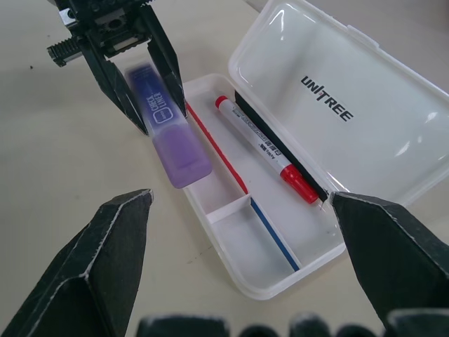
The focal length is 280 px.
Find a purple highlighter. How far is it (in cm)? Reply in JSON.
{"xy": [183, 156], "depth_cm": 15.9}
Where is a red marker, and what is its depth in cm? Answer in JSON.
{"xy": [270, 152], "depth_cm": 22.2}
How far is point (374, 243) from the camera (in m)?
0.08
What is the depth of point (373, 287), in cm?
8.0
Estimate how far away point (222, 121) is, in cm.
25.5
